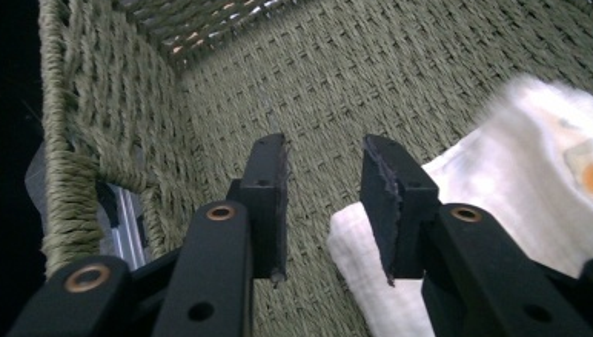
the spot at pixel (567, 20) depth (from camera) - 0.187 metres
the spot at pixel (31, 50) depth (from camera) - 0.912 metres
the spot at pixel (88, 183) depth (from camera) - 0.124 metres
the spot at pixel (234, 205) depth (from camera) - 0.079 metres
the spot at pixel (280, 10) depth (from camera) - 0.261 metres
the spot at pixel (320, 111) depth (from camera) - 0.220 metres
